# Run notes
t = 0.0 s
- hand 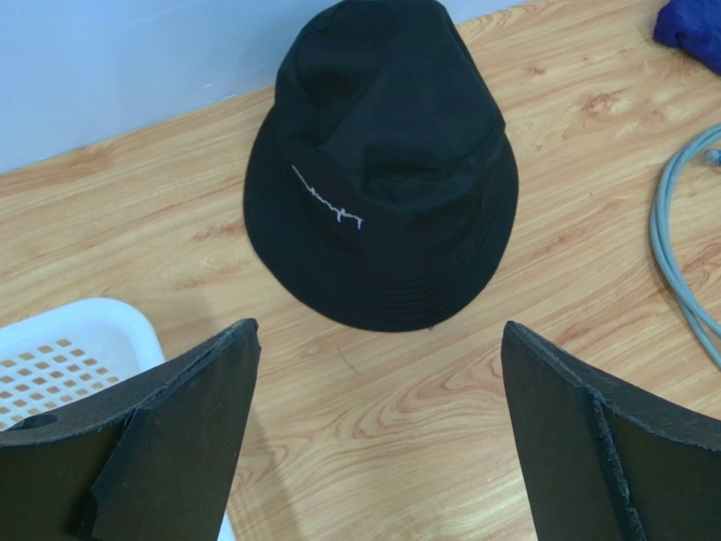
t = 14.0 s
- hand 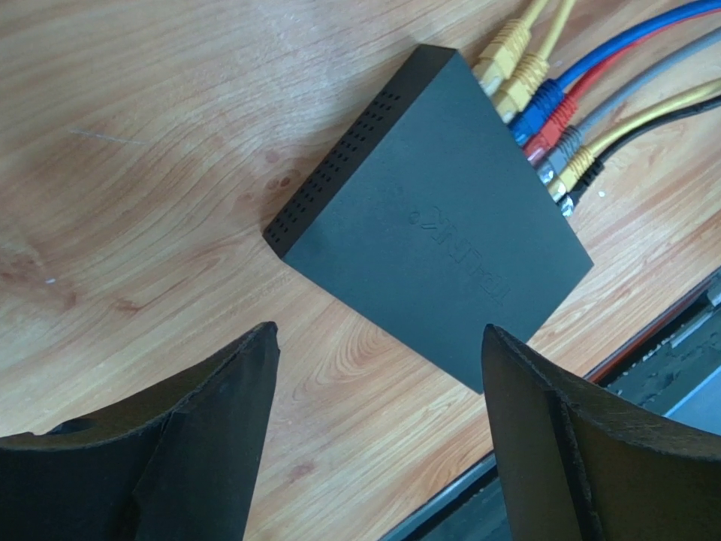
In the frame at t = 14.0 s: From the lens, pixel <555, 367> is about 4.1in away.
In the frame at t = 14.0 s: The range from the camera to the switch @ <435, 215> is 8.0in.
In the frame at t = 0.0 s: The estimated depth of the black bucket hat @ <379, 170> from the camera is 12.0in.
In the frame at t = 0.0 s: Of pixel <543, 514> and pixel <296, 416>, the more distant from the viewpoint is pixel <296, 416>.
